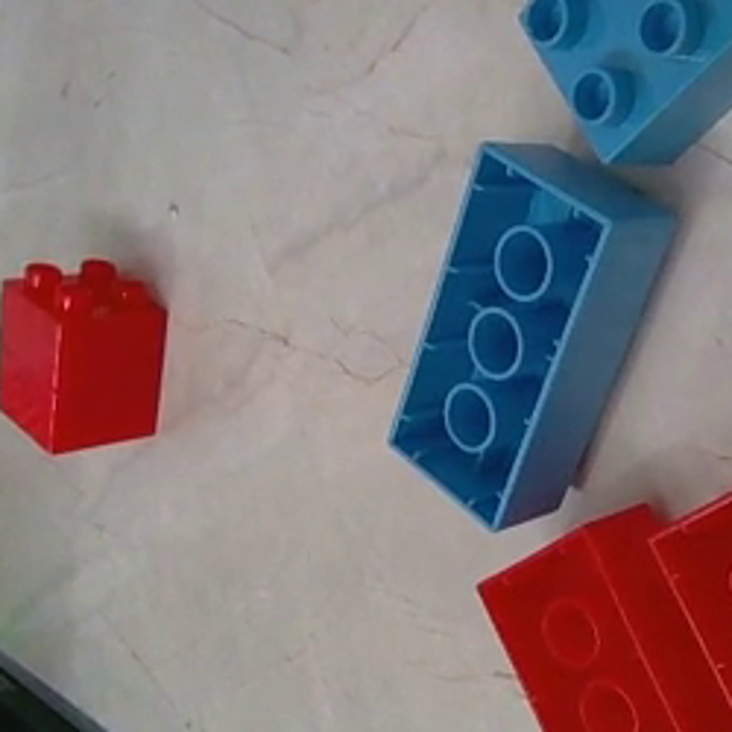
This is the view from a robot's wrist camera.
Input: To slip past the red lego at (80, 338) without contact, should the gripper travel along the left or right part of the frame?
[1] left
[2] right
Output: [2] right
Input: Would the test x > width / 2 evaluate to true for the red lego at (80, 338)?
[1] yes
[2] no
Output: [2] no
